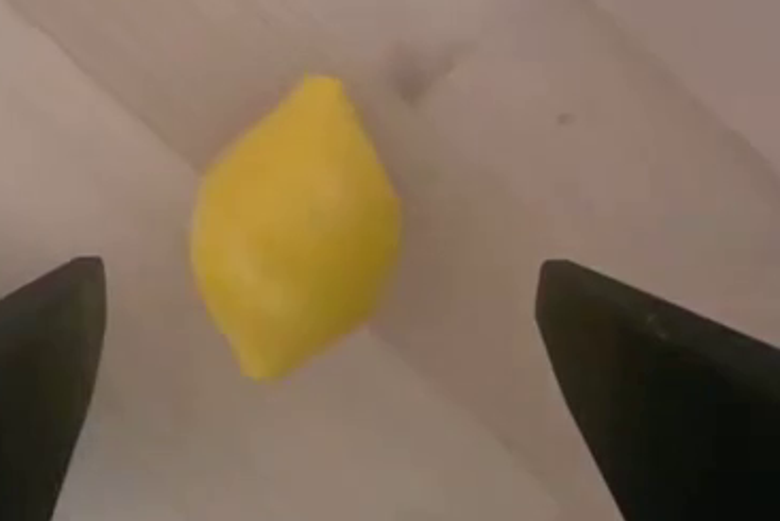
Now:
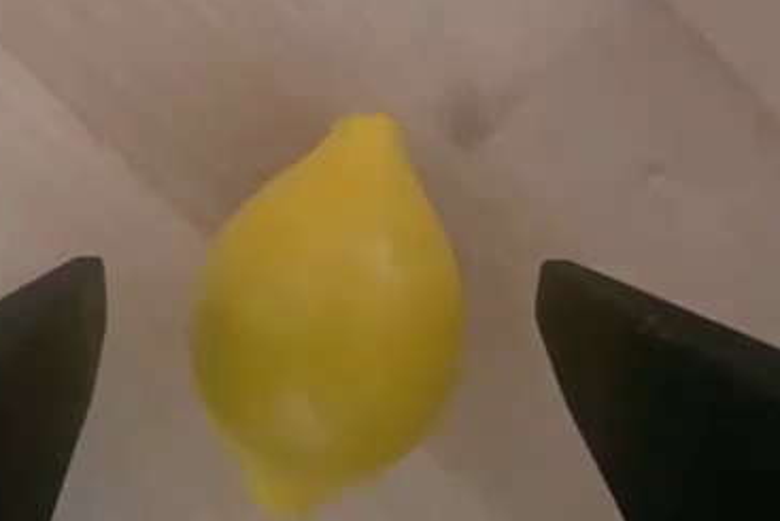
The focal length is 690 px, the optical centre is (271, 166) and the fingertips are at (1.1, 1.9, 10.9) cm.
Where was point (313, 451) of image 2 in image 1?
[285, 327]
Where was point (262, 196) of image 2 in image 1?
[241, 142]
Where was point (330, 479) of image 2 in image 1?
[298, 348]
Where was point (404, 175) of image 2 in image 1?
[350, 124]
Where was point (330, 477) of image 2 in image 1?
[298, 346]
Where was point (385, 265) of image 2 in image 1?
[337, 198]
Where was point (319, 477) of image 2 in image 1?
[290, 346]
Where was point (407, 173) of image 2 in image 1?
[352, 123]
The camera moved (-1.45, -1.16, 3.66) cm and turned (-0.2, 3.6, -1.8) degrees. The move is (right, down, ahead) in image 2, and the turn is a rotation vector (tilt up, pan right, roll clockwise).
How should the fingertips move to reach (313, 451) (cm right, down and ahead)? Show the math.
In image 1: (285, 327)
Lens distortion: small
With the camera's turn undone = (285, 327) rotated by (0.2, -3.6, 1.8) degrees = (237, 324)
Parallax in y = 324 - 451 = -127 px
Pixels from centre = 324 - 166 = 158 px
Depth = (focal length * move down - pixels from centre * move ahead) / parallax = (690 * (-1.16) - 158 * 3.66) / (-127) = (-800.4 - 578.28) / (-127) = -1378.68 / (-127) = 10.9 cm
Right of the camera = (x - centre x) * depth / focal length = (313 - 271) * 10.9 / 690 = 0.7 cm
Down from the camera = (y - centre y) * depth / focal length = (451 - 166) * 10.9 / 690 = 4.5 cm
Offset = (right, down, depth) - fingertips = (0.7, 4.5, 10.9) - (1.1, 1.9, 10.9) = (-0.4, 2.6, 0.0) cm
Between the fingers? no
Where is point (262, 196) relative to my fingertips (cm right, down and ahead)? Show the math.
In image 1: (241, 142)
Lens distortion: small
With the camera's turn undone = (241, 142) rotated by (0.2, -3.6, 1.8) degrees = (198, 138)
Parallax in x = 198 - 262 = -64 px
Pixels from centre = 198 - 271 = -73 px
Depth = (focal length * move right - pixels from centre * move ahead) / parallax = (690 * (-1.45) - (-73) * 3.66) / (-64) = (-1000.5 - (-267.18)) / (-64) = -733.32 / (-64) = 11.5 cm
Right of the camera = (x - centre x) * depth / focal length = (262 - 271) * 11.5 / 690 = -0.1 cm
Down from the camera = (y - centre y) * depth / focal length = (196 - 166) * 11.5 / 690 = 0.5 cm
Offset = (right, down, depth) - fingertips = (-0.1, 0.5, 11.5) - (1.1, 1.9, 10.9) = (-1.2, -1.4, 0.6) cm
Between the fingers? maybe
